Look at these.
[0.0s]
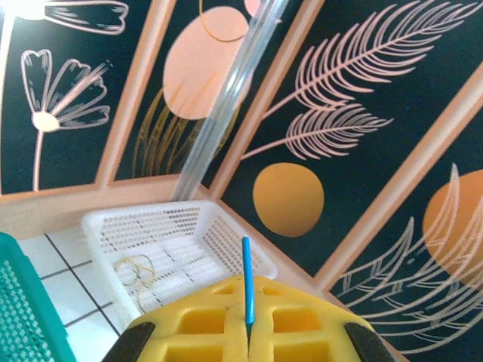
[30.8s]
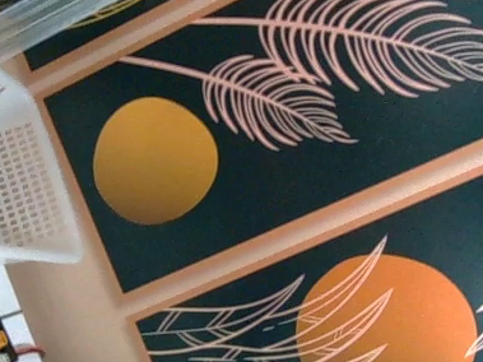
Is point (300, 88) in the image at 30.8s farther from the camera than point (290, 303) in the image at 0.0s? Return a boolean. true
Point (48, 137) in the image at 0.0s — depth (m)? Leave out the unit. 0.470
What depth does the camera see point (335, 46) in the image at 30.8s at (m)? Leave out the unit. 0.688
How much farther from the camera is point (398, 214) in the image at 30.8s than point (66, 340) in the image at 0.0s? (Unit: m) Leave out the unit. 0.316
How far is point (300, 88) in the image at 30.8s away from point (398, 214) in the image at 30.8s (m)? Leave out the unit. 0.211
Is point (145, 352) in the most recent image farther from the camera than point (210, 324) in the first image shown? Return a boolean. true
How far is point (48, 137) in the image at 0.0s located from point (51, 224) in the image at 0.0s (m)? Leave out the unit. 0.196
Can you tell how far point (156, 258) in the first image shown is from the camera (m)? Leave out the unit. 0.661
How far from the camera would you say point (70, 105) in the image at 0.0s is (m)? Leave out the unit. 0.465
